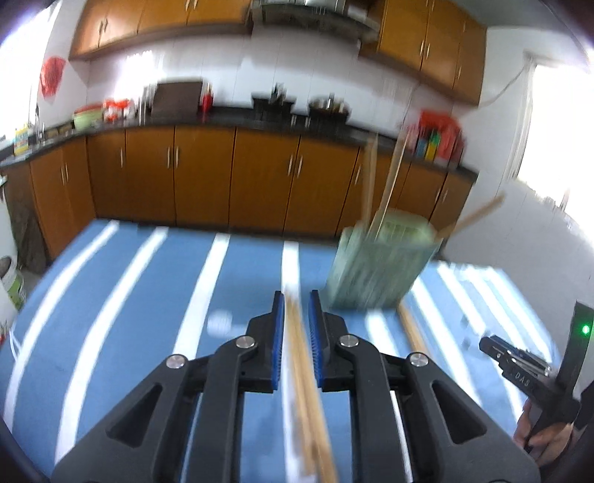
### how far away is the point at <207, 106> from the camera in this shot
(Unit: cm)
143.0 centimetres

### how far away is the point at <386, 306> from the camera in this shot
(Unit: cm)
33.4 centimetres

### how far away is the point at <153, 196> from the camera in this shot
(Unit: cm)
128.9 centimetres

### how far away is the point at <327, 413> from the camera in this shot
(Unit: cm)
19.8 centimetres

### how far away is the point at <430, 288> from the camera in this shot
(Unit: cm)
42.4 centimetres

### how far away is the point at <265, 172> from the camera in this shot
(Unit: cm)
132.4 centimetres

